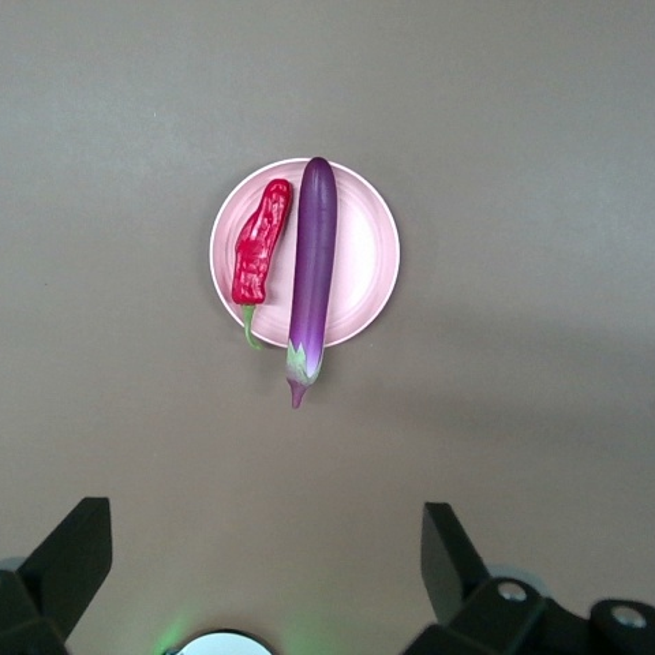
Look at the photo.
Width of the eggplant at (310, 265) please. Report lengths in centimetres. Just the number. 3.7
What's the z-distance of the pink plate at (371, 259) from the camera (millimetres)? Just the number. 563
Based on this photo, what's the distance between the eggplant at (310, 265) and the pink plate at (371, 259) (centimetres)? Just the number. 7.5
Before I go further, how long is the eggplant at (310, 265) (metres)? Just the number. 0.236
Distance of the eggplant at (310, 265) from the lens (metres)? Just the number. 0.530
